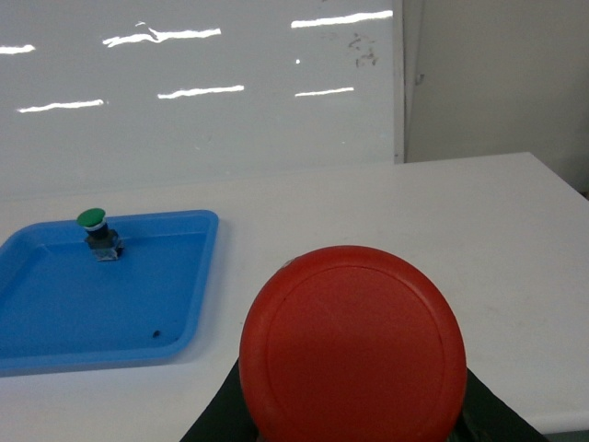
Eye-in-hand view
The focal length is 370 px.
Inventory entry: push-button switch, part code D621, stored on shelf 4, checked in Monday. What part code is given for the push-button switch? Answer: D621
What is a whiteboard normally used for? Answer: It is used for writing and drawing with markers that can be wiped off.
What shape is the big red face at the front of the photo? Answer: Round
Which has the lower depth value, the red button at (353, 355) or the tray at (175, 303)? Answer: the red button
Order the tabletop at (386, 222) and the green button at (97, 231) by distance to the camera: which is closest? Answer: the green button
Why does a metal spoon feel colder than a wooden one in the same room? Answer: Metal conducts heat away from your hand faster than wood does.
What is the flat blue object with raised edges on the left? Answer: A tray
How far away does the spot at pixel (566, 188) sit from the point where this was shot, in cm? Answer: ~63.6 centimeters
